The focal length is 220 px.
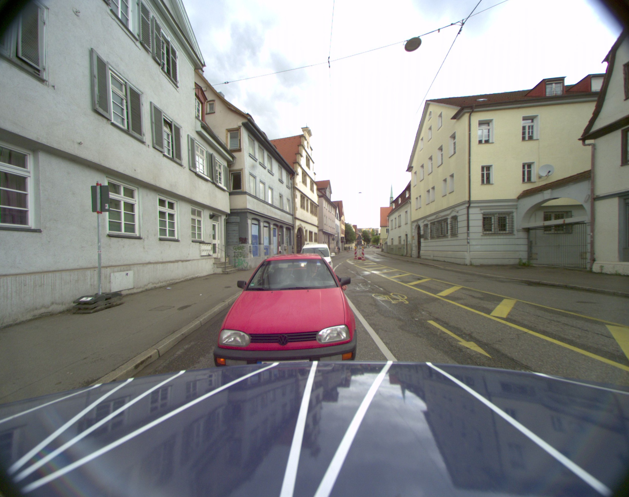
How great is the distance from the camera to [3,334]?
3.98m

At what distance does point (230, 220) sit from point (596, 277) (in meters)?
18.9

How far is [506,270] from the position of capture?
13299 millimetres

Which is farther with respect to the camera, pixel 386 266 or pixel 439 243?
pixel 439 243

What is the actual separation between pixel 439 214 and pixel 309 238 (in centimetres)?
1544

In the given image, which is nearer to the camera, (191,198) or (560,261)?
(191,198)

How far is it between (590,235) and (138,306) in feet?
62.4

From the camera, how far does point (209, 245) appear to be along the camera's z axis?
1163cm

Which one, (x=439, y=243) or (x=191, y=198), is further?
(x=439, y=243)

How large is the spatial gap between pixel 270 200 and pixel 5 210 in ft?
48.1

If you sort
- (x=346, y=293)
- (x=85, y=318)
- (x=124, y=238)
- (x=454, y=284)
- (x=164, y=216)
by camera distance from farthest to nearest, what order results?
(x=454, y=284)
(x=164, y=216)
(x=124, y=238)
(x=85, y=318)
(x=346, y=293)

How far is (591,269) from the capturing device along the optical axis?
10620 mm

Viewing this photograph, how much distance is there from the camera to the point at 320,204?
3751 cm

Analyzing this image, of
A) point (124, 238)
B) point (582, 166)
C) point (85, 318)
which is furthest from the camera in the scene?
point (582, 166)

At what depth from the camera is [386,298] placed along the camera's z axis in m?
6.98

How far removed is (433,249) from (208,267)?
19559mm

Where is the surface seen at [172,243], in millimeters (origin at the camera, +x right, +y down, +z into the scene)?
(-5782, -324, 8919)

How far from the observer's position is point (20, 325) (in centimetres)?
423

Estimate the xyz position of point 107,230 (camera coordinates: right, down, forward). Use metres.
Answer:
(-5.91, -0.58, 6.26)

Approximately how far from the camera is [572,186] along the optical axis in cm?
1159

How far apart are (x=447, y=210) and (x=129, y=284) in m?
20.7

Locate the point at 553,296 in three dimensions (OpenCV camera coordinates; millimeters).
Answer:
(7589, 1459, 7057)

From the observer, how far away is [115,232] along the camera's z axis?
6469mm
